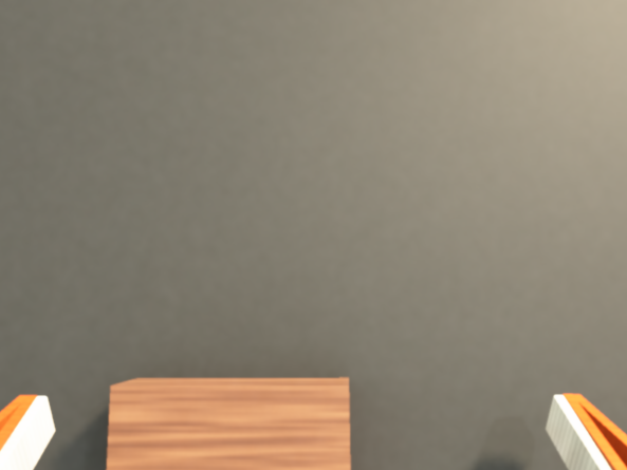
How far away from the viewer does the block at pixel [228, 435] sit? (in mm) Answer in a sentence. The camera is 115 mm from the block at pixel [228, 435].
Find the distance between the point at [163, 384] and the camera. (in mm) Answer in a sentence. I'd estimate 119 mm.
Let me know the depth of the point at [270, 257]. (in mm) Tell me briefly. Close to 137 mm.
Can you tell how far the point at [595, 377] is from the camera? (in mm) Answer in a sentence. The camera is 128 mm from the point at [595, 377].
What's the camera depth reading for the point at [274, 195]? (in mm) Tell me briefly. Maybe 139 mm.
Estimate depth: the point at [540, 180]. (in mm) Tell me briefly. 136 mm or so.
